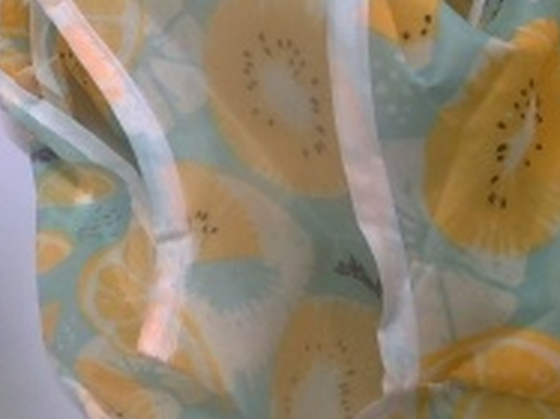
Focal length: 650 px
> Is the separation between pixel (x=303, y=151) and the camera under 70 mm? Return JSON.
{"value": false}
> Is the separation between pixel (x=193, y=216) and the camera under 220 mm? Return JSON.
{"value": true}
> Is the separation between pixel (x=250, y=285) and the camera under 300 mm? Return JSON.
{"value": true}
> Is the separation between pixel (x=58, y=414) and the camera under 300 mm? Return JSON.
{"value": true}
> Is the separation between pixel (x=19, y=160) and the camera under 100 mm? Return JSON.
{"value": false}
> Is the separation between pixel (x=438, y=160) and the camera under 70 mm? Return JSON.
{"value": false}
